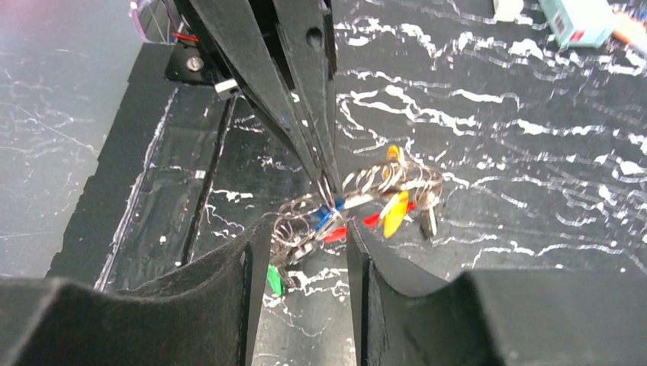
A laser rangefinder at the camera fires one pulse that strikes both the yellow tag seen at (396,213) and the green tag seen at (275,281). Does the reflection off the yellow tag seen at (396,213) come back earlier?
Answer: Yes
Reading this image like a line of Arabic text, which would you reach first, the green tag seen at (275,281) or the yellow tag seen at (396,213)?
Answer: The yellow tag
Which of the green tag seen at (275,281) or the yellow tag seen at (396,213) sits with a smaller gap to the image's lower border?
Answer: The green tag
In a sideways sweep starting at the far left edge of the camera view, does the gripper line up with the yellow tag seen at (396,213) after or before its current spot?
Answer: After
